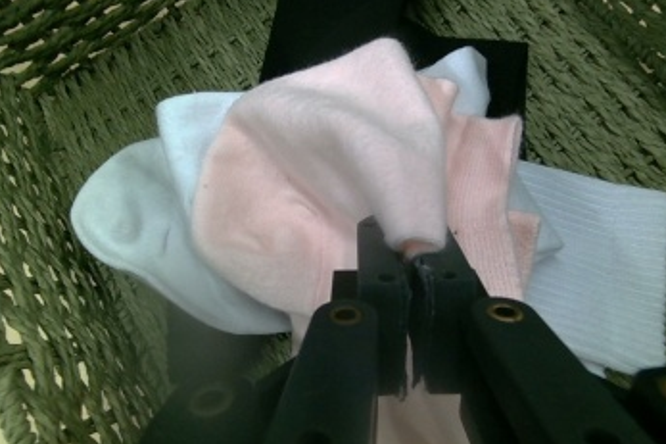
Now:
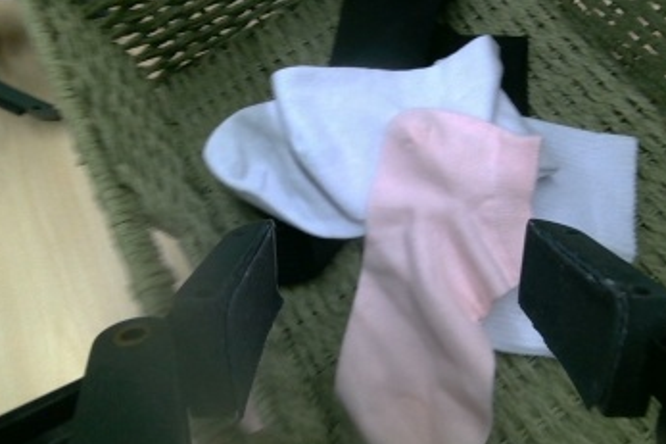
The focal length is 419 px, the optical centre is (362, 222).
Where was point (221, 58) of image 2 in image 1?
[122, 61]
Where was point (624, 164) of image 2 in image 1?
[653, 232]
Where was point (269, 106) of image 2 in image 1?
[160, 147]
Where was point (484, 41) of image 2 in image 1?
[465, 55]
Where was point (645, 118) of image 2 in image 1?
out of view
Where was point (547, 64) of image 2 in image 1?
[552, 78]
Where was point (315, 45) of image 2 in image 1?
[245, 44]
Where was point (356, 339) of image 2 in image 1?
out of view
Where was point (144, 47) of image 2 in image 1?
[2, 48]
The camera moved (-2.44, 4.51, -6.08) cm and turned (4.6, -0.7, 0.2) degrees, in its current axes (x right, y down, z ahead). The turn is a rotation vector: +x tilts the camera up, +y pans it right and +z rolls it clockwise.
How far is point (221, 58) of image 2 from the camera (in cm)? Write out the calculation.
Match in image 1: (122, 61)
Lens distortion: small
Corrected for the turn = (122, 61) rotated by (-4.6, 0.7, -0.2) degrees = (135, 100)
Disparity in x = 135 − 221 = -86 px
Pixels from centre = 135 − 362 = -227 px
Depth = (focal length × move right − pixels from centre × move ahead) ÷ disparity = (419 × (-2.44) − (-227) × (-6.08)) ÷ (-86) = (-1022.36 − 1380.16) ÷ (-86) = -2402.52 ÷ (-86) = 27.9 cm
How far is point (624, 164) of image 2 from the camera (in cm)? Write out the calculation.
Match in image 1: (653, 232)
Lens distortion: small
Corrected for the turn = (653, 232) rotated by (-4.6, 0.7, -0.2) degrees = (662, 265)
Disparity in y = 265 − 164 = 101 px
Pixels from centre = 265 − 222 = 43 px
Depth = (focal length × move down − pixels from centre × move ahead) ÷ disparity = (419 × 4.51 − 43 × (-6.08)) ÷ 101 = (1889.69 − (-261.44)) ÷ 101 = 2151.13 ÷ 101 = 21.3 cm
